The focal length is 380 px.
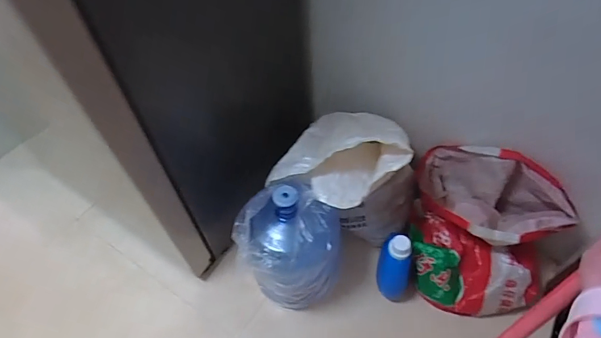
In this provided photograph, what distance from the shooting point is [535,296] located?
1.09m

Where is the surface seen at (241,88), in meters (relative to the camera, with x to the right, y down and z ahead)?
(-0.145, -0.198, 0.943)

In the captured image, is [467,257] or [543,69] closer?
[543,69]

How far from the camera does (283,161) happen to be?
104.7 cm

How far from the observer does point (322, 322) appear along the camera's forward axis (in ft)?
4.03

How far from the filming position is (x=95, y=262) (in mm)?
1347

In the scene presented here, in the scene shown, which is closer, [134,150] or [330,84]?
[134,150]

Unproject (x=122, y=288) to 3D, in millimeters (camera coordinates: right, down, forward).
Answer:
(-617, 413, 1326)

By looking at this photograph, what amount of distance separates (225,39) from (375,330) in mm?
974

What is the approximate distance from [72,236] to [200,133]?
2.322 feet

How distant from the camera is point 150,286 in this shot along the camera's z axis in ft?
4.36

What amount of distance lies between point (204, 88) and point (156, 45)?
5.93 inches

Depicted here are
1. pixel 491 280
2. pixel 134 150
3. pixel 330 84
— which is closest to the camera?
pixel 134 150

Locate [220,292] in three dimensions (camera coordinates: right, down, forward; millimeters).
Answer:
(-266, 409, 1267)

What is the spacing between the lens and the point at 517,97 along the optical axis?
90.9 centimetres

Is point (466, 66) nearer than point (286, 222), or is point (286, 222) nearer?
point (466, 66)

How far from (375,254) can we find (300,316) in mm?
324

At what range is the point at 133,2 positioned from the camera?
0.74 m

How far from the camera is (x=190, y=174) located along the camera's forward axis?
120.4 centimetres

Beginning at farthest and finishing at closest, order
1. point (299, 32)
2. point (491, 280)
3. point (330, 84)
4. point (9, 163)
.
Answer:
point (9, 163) → point (491, 280) → point (330, 84) → point (299, 32)

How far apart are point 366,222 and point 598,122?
2.275ft

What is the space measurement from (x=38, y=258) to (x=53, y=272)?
0.09 metres

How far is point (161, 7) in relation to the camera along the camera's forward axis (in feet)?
2.37
